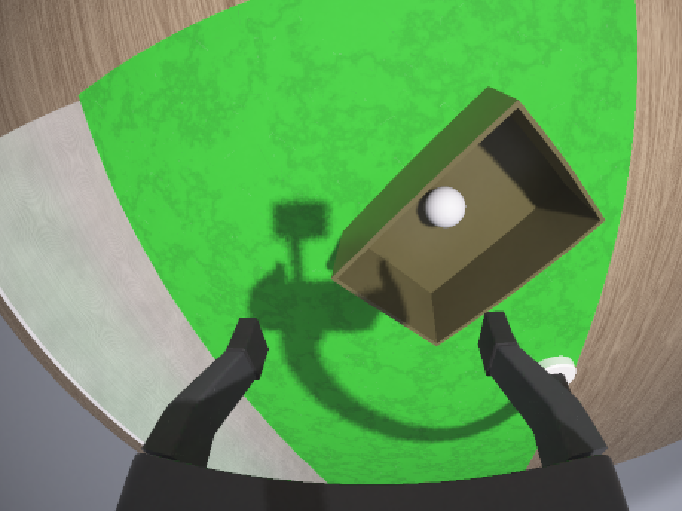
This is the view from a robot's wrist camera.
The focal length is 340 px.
### From where this photo was taken, how far away is the spot at x=360, y=468? Round it. Reply in plain English.
The spot at x=360, y=468 is at a depth of 78 cm.

### From where this photo was taken, how far away is the ball located at x=445, y=207? Round it. Reply in plain English.
The ball located at x=445, y=207 is at a depth of 29 cm.

### From where this photo was taken, how far away is the bin located at x=491, y=233? Round it. Reply in plain English.
The bin located at x=491, y=233 is at a depth of 34 cm.

